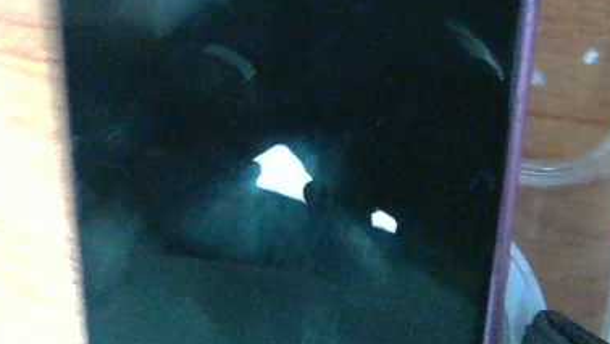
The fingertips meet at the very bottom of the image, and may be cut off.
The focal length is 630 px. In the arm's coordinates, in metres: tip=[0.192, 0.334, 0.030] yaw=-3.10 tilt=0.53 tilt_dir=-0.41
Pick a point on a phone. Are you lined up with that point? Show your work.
Phone: pixel (299, 44)
Where the gripper would land: (260, 312)
Gap right in the picture ≈ 0.006 m
Gap up in the picture ≈ 0.043 m
Picture right, in the arm's axes = (cos(yaw), sin(yaw)) = (cos(-3.10), sin(-3.10)) = (-0.999, -0.042)
Picture up, in the arm's axes = (-sin(yaw), cos(yaw)) = (0.042, -0.999)
Move = gap right · picture right + gap up · picture up = 0.006 · (-0.999, -0.042) + 0.043 · (0.042, -0.999) = (-0.004, -0.043) m
Goal = tip + move = (0.192, 0.334) + (-0.004, -0.043) = (0.188, 0.291) m
Length of the move = √((-0.004)² + (-0.043)²) = 0.043 m
Lined up (within 0.02 m)? 0.043 ≥ 0.02, so no
